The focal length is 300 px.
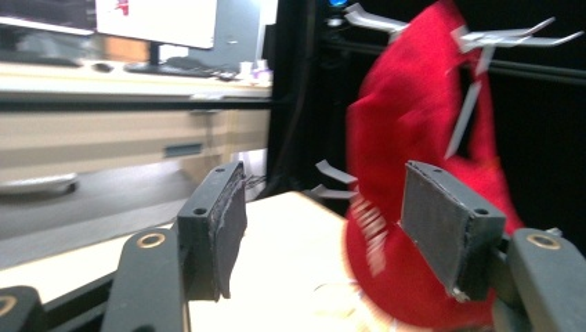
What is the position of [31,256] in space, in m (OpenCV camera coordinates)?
(-1.120, 0.386, 1.272)

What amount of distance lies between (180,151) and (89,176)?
0.821 meters

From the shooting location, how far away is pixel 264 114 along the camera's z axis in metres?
1.897

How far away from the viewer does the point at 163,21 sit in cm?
164.4

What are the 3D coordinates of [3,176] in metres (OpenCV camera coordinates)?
(-1.131, 0.039, 1.164)

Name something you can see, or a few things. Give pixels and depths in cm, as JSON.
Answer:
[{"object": "monitor", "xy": [156, 21], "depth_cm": 162.1}, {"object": "desk", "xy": [104, 76], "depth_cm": 127.6}]

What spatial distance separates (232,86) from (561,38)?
4.533 ft

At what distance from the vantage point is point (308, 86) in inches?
60.99

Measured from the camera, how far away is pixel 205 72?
6.178 feet

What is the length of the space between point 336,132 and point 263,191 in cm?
57.8

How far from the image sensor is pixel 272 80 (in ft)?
4.958

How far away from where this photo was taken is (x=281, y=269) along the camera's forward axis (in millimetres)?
523

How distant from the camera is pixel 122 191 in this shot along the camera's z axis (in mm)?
1837

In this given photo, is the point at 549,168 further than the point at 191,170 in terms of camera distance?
No

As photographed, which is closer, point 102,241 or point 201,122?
point 102,241

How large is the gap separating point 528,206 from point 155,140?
5.254ft

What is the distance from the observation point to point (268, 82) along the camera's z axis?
1952 millimetres
